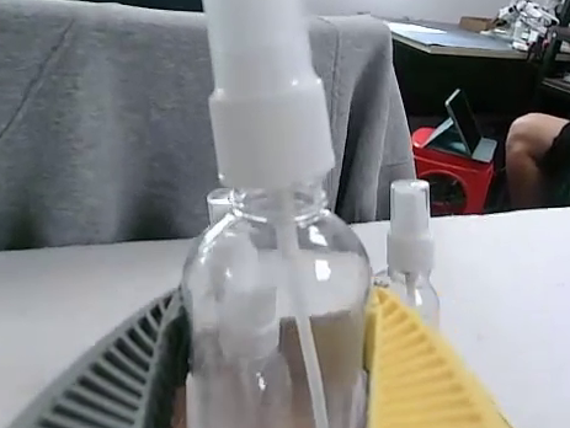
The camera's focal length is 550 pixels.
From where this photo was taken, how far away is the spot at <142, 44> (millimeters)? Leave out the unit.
404

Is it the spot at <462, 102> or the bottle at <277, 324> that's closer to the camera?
bottle at <277, 324>

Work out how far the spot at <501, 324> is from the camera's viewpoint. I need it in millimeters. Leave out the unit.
425

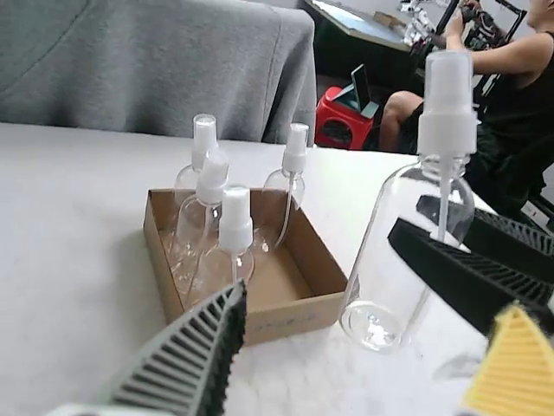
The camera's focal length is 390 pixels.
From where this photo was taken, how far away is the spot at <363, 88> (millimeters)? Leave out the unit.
1863

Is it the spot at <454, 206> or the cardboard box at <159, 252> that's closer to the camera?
spot at <454, 206>

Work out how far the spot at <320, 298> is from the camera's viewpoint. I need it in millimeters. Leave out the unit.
335

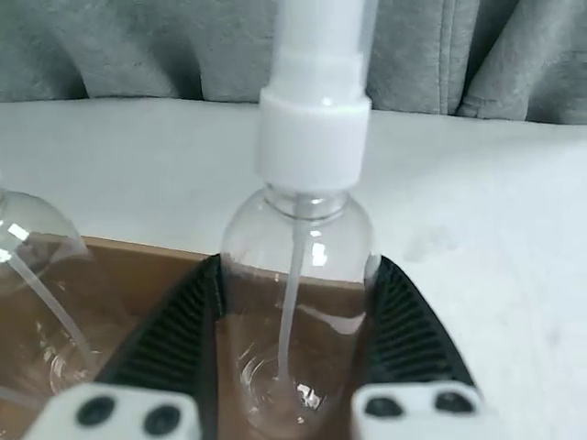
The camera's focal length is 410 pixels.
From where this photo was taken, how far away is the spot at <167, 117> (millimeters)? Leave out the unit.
334

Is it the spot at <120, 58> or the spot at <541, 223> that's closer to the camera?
spot at <541, 223>

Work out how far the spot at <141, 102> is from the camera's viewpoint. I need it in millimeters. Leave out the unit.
349

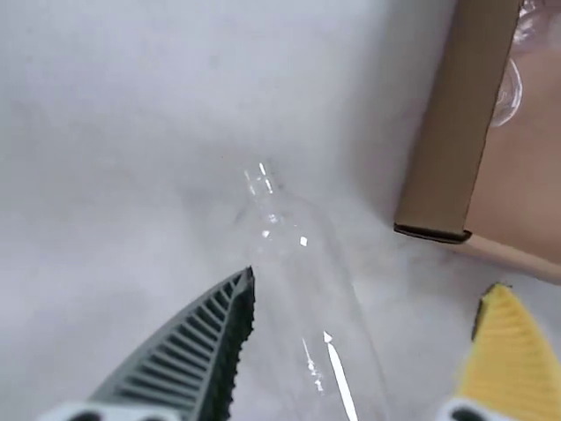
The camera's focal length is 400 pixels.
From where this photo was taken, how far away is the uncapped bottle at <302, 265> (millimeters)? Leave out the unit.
178

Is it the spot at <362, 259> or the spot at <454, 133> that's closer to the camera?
spot at <454, 133>

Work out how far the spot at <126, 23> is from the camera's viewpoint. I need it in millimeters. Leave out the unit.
162

